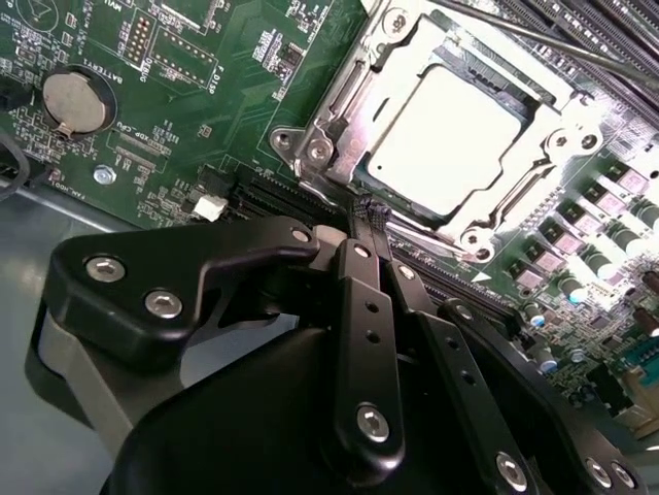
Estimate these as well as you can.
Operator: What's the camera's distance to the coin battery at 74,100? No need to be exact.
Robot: Approx. 13 cm
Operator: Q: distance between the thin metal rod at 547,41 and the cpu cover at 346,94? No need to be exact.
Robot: Approx. 6 cm
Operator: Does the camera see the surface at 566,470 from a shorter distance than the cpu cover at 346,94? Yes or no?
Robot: Yes
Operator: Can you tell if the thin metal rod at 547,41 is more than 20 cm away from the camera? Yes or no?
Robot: No
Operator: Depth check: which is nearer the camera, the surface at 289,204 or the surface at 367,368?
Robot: The surface at 367,368
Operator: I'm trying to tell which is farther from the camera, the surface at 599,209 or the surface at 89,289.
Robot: The surface at 599,209
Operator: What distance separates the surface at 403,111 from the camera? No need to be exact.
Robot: Approx. 13 cm
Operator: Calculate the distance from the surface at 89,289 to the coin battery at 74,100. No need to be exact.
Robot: Approx. 10 cm
